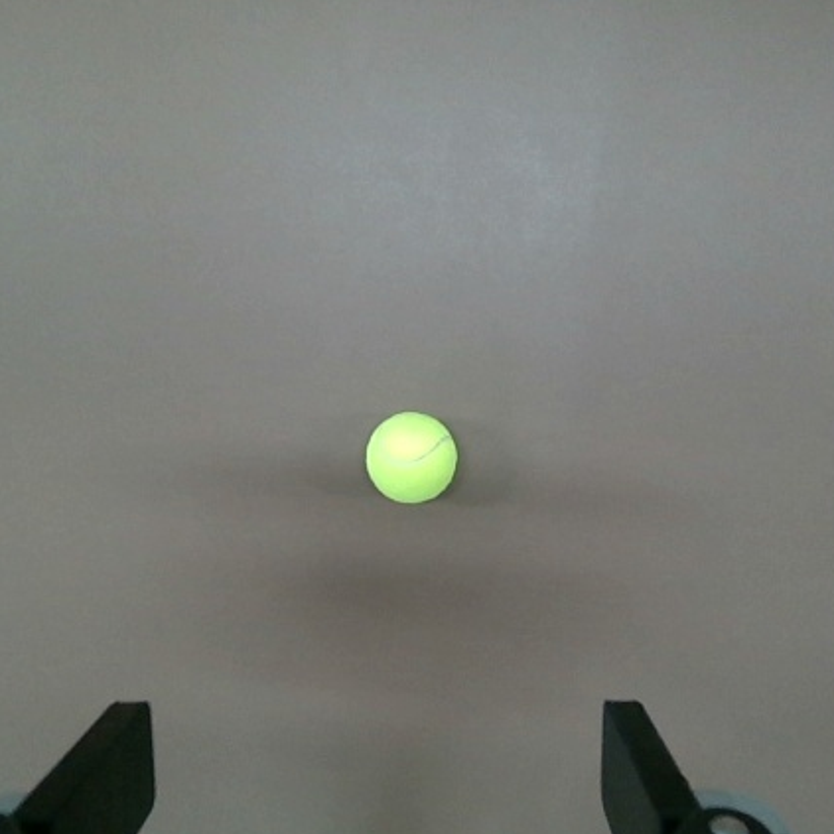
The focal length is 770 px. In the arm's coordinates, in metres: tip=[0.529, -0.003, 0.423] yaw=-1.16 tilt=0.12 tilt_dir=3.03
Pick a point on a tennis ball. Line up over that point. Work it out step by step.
Tennis ball: at (411, 454)
Where the gripper would land: (447, 404)
Offset right in the image ≈ -0.024 m
Offset up in the image ≈ -0.025 m
Image right, in the arm's axes = (cos(yaw), sin(yaw)) = (cos(-1.16), sin(-1.16)) = (0.399, -0.917)
Image up, in the arm's axes = (-sin(yaw), cos(yaw)) = (0.917, 0.399)
Move = offset right × image right + offset up × image up = -0.024 × (0.399, -0.917) + (-0.025) × (0.917, 0.399) = (-0.033, 0.012) m
Target = tip + move = (0.529, -0.003) + (-0.033, 0.012) = (0.496, 0.009) m
Distance to move = √((-0.033)² + 0.012²) = 0.035 m
Lined up before moving (within 0.02 m)? 0.035 ≥ 0.02, so no
